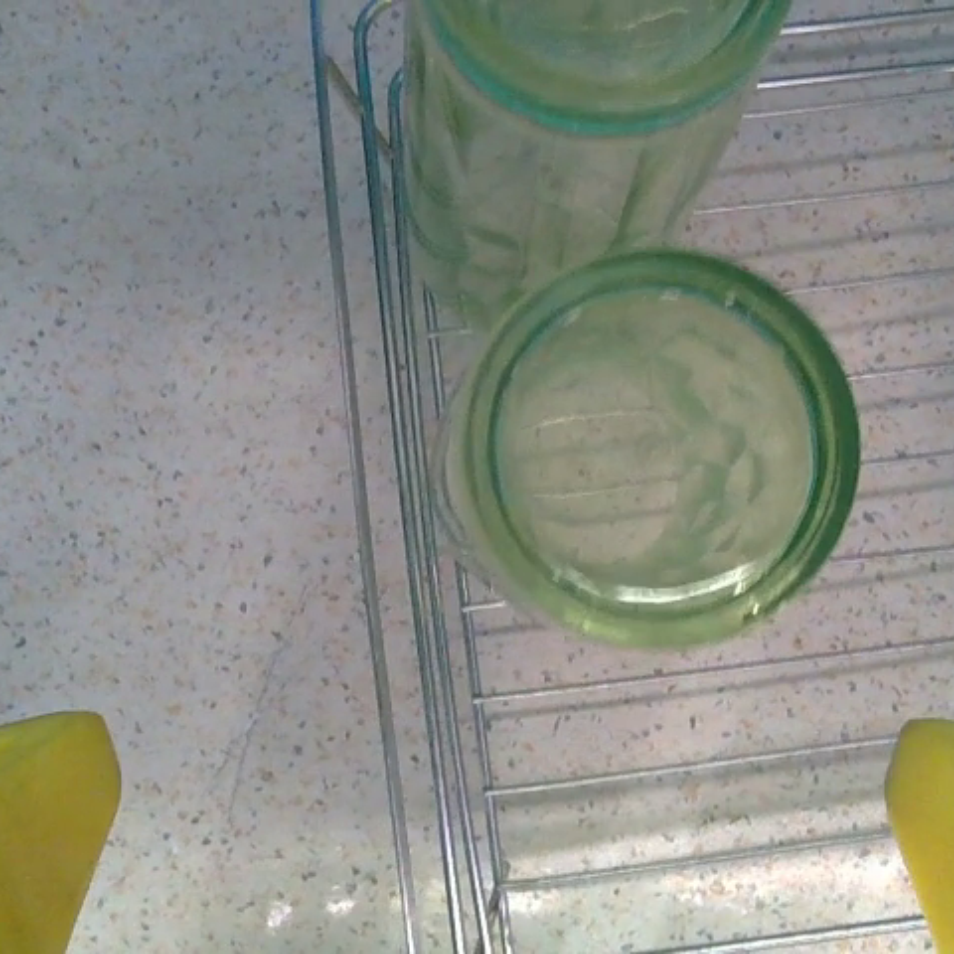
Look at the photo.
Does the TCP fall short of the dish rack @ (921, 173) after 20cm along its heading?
Yes
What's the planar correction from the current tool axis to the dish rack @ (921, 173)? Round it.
It's 15cm to the right and 4cm up.
